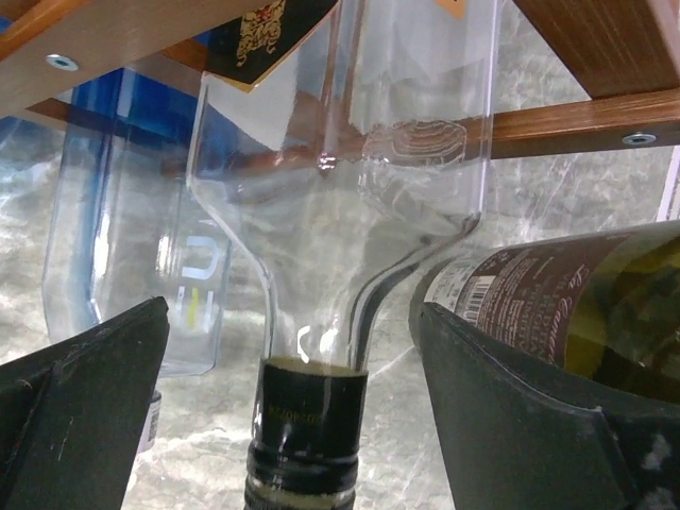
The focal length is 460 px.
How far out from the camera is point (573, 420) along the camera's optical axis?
0.209ft

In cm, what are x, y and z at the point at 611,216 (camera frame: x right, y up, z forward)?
(16.7, 2.4, 29.5)

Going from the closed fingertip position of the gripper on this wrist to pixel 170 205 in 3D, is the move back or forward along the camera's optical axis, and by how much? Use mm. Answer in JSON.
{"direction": "forward", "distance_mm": 58}

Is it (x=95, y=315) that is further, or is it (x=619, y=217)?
(x=619, y=217)

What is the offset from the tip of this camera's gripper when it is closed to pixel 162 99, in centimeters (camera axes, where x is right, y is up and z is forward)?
(-5.8, 8.3, 3.8)

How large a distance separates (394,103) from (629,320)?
2.78 inches

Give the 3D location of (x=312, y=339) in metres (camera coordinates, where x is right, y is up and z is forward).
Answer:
(-0.007, -0.021, 0.116)

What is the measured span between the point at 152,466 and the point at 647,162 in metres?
0.35

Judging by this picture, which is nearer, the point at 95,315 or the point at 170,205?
the point at 95,315

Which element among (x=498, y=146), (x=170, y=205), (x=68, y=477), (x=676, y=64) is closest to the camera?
(x=68, y=477)

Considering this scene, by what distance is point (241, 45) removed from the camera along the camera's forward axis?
0.11 metres

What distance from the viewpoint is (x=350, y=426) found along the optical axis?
0.12 meters

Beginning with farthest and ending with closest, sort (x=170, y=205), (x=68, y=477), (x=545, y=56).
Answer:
1. (x=545, y=56)
2. (x=170, y=205)
3. (x=68, y=477)

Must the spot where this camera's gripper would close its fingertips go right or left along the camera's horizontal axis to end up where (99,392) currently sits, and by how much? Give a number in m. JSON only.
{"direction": "left", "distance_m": 0.037}

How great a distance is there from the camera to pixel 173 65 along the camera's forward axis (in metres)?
0.13

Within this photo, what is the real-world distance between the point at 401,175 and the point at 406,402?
199 millimetres

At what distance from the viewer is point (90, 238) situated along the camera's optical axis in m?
0.16

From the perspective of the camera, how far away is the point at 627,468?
5.6 cm

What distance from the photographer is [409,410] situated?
0.27 m

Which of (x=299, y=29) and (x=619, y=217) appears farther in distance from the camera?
(x=619, y=217)

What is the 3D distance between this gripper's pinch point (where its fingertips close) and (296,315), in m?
0.03

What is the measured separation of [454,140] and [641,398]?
0.226 ft

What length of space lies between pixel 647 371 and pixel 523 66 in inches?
9.61

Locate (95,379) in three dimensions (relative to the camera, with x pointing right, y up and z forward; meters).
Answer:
(-0.053, -0.027, 0.097)

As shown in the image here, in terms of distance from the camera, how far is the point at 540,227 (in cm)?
29.0

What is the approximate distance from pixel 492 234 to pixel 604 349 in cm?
18.3

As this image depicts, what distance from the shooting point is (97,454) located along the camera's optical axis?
3.86 inches
